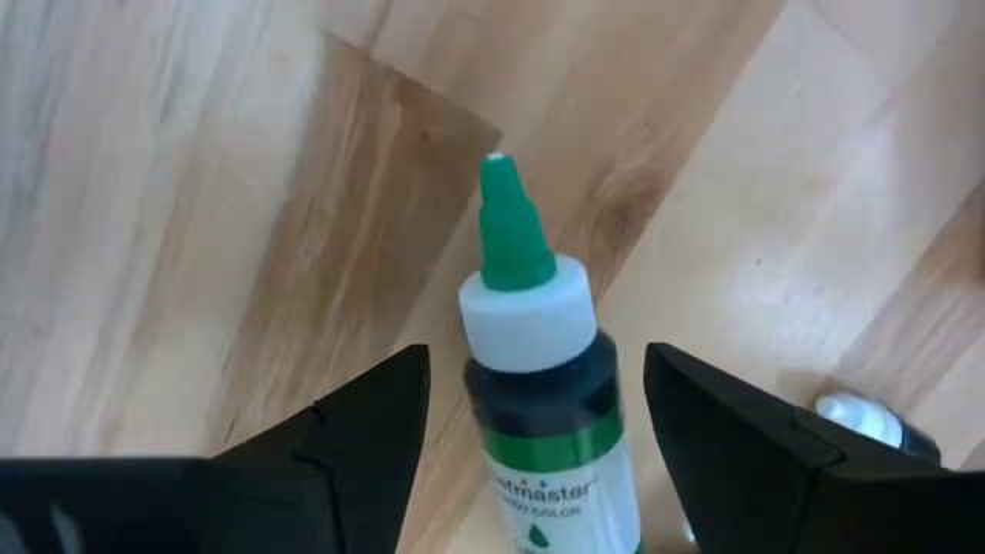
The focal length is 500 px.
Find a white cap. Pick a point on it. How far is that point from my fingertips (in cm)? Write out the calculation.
Where the fingertips would meet: pixel (541, 368), depth ~ 11.0 cm
White cap: pixel (531, 330), depth ~ 9.6 cm
Ahead = object depth - fingertip depth = 9.6 - 11.0 = -1.4 cm
Right of the fingertips ~ -0.3 cm
Down from the fingertips ~ -1.0 cm
Distance = sqrt(ahead**2 + right**2 + down**2) = sqrt((-1.4)**2 + (-0.3)**2 + (-1.0)**2) = 1.7 cm
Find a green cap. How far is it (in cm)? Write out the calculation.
Position in the image: (517, 256)
Opposite edges: (515, 167), (520, 290)
Span in pixels = sqrt((520 - 515)**2 + (290 - 167)**2) = 123 px
Physical span ~ 2.4 cm
Distance = focal length * physical span / span in pixels = 500 * 2.4 / 123 = 9.8 cm
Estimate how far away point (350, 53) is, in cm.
9.9
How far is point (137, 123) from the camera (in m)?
0.10
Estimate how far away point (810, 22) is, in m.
0.12
